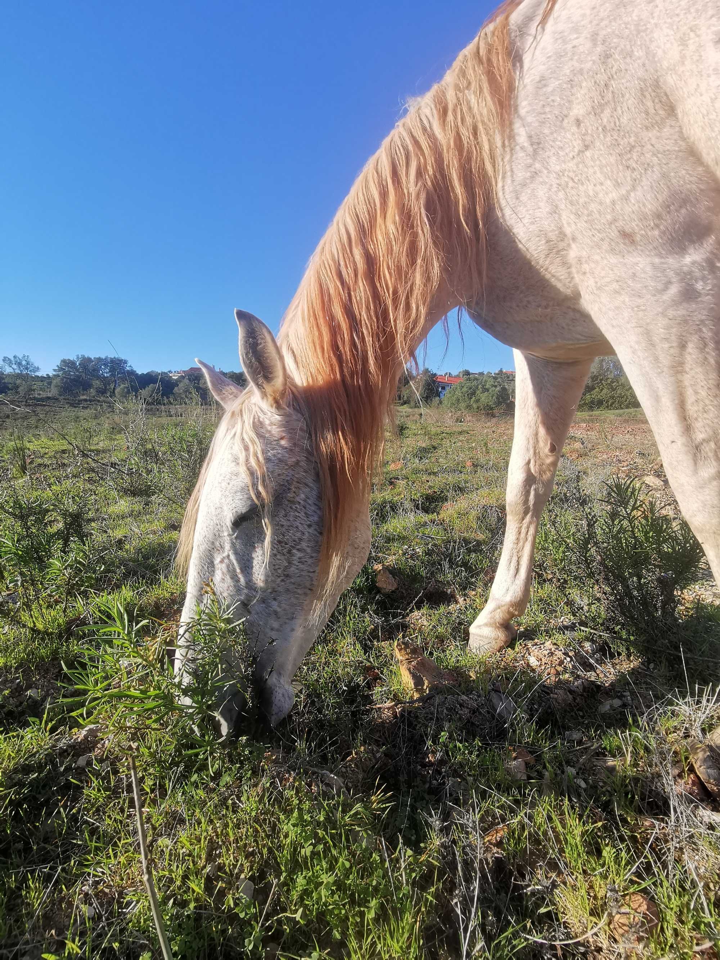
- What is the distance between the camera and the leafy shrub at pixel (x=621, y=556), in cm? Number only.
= 139.4
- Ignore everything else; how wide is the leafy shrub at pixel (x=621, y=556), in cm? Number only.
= 47.8
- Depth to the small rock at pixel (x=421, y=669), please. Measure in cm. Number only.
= 127.6
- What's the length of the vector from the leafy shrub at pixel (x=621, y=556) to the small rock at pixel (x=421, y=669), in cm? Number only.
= 67.4
